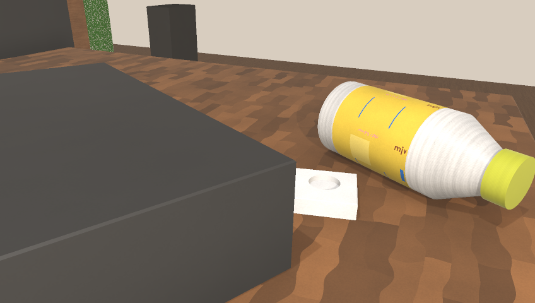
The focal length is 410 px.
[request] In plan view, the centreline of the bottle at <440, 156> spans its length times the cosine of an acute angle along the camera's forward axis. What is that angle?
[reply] 36°
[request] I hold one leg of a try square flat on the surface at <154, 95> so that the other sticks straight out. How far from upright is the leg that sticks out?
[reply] 0°
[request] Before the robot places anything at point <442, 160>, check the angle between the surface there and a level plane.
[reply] 75°
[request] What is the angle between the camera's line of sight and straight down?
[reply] 66°
